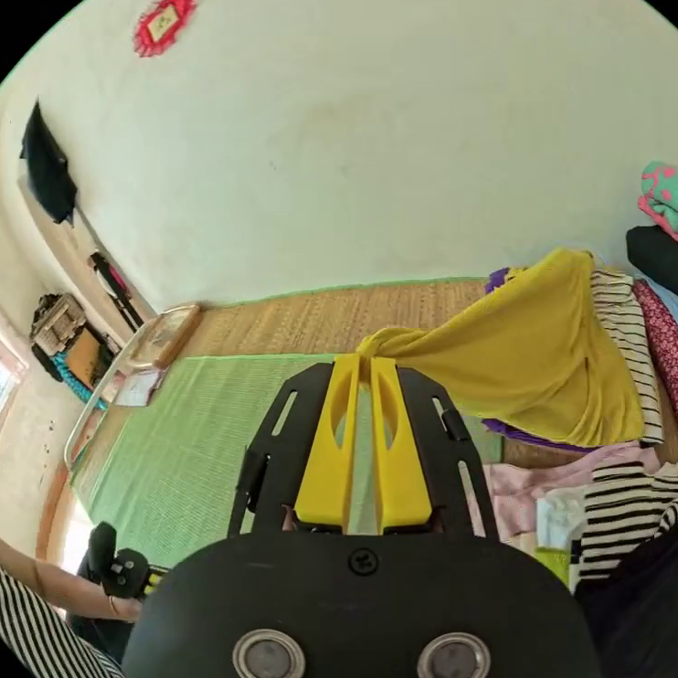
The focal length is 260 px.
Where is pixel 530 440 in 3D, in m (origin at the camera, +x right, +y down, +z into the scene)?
(0.298, 0.154, 0.307)

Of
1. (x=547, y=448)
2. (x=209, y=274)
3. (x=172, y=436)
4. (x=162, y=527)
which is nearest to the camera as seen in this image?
(x=547, y=448)

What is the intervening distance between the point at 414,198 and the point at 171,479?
0.982 metres

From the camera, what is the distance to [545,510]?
21.5cm

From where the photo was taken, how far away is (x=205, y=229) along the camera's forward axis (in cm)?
84.8

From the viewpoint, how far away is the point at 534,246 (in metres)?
0.539

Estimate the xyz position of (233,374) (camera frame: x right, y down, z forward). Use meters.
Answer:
(-0.330, 0.103, 0.759)

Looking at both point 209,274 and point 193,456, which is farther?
point 209,274

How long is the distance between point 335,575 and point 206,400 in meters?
0.810

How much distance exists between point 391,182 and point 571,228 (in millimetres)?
487

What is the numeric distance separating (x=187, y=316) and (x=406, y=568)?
1.282 metres

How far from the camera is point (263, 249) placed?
84.6cm

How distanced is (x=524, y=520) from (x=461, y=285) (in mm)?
607

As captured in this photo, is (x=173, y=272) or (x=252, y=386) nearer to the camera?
(x=252, y=386)

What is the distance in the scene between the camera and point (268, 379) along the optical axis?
68.3 cm

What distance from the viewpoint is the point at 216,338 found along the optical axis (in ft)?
3.141

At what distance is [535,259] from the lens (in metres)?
0.559

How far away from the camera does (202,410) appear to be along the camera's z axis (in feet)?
2.294

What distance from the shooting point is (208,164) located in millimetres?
656

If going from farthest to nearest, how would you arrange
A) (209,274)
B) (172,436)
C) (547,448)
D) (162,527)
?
1. (209,274)
2. (172,436)
3. (162,527)
4. (547,448)

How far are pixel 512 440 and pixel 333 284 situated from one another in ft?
2.308

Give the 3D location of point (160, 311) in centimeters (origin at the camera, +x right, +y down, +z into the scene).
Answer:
(-108.6, -18.8, 135.8)
